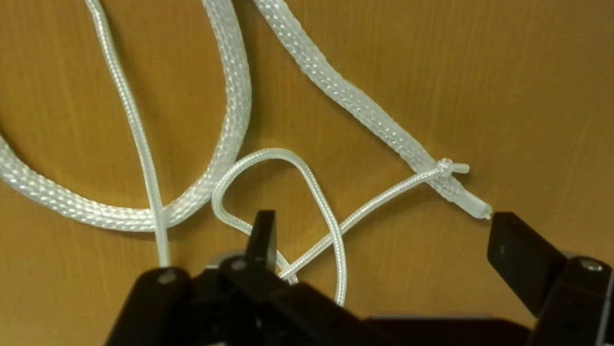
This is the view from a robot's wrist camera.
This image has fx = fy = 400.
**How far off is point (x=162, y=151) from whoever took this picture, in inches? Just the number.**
9.4

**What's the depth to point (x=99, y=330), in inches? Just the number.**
11.3

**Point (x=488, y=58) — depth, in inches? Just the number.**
9.2

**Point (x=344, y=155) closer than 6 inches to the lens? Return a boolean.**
False

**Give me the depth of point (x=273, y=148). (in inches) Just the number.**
9.5

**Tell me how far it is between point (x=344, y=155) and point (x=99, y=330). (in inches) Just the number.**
8.5

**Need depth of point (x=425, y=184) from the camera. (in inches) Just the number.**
10.4

